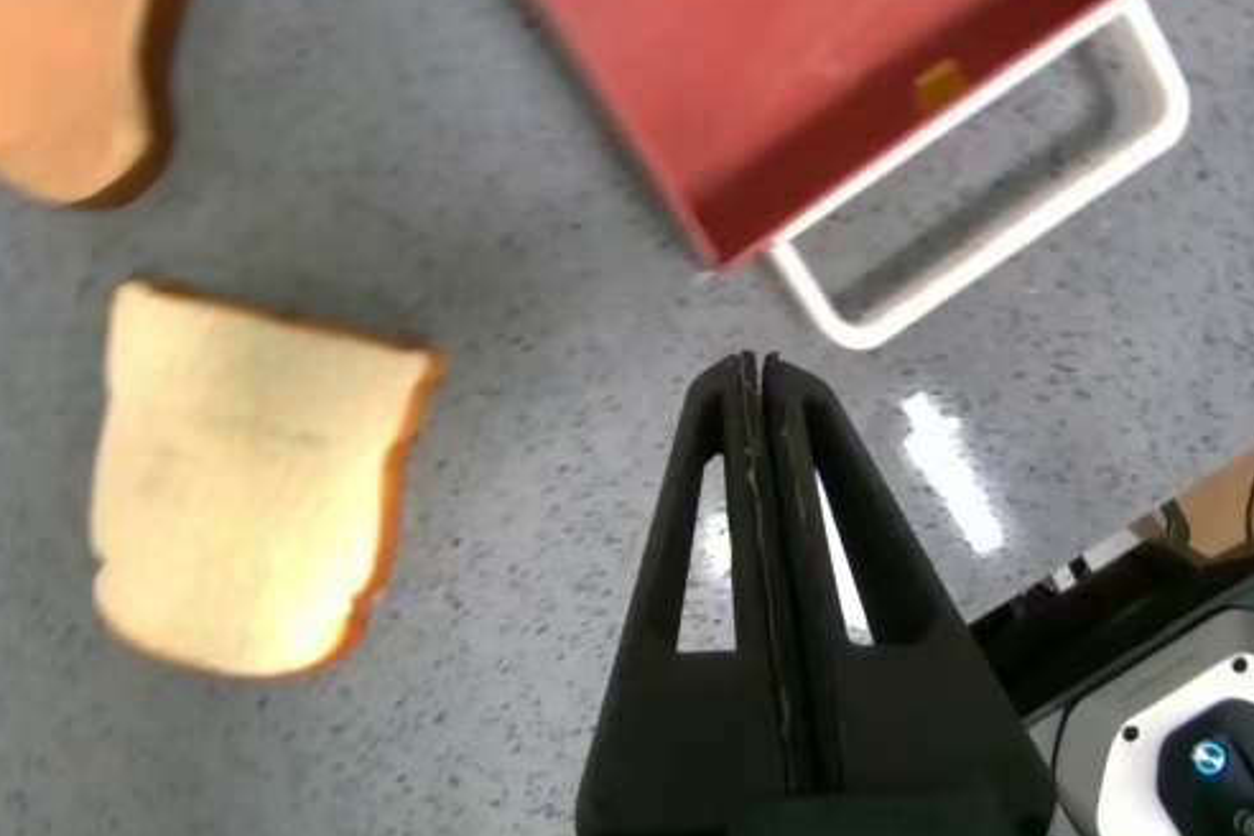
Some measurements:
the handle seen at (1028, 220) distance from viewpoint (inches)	11.1
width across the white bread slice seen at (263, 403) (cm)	10.3
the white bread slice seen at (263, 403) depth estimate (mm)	284
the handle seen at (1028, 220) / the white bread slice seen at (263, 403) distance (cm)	27.2
